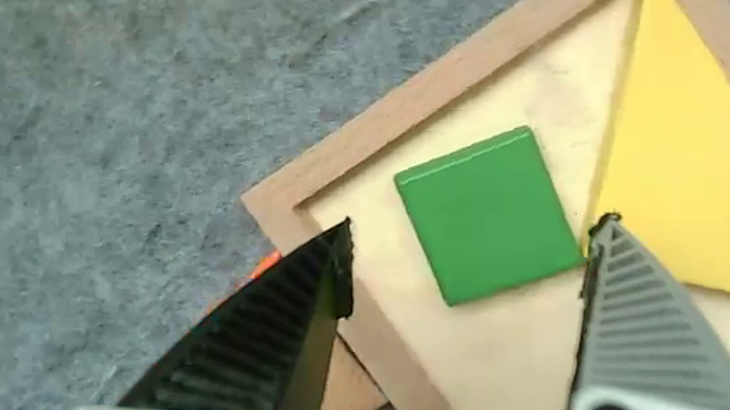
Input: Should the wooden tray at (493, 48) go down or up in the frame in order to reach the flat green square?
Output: down
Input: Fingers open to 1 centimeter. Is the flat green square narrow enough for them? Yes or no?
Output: no
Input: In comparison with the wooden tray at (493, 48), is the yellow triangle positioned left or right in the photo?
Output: right
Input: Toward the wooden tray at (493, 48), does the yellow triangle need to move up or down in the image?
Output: up
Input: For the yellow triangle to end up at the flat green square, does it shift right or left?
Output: left
